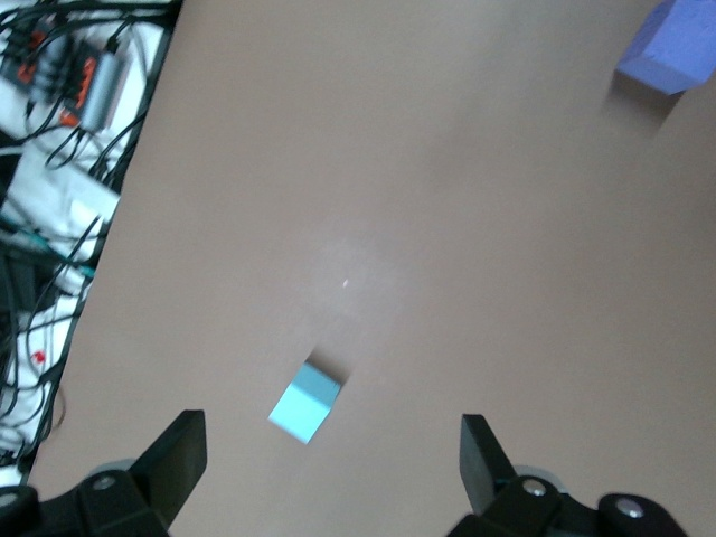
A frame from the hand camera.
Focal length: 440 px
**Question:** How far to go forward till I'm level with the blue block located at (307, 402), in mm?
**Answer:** 352 millimetres

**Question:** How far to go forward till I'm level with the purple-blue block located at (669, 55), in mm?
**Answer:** 241 millimetres

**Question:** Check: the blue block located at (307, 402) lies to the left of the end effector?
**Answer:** yes

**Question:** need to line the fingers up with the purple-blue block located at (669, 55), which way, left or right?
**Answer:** right

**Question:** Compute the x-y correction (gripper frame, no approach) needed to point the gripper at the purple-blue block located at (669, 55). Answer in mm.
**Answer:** right 284 millimetres and up 236 millimetres

